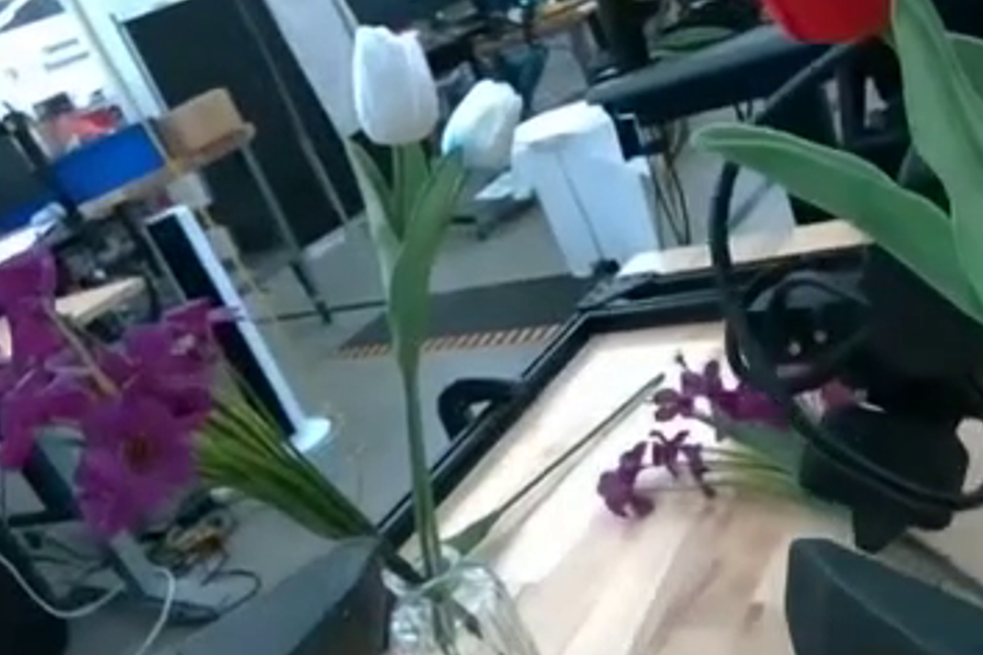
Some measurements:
To line the gripper up with the purple flower at (131, 475), it needs to move 13.5 centimetres to the left.
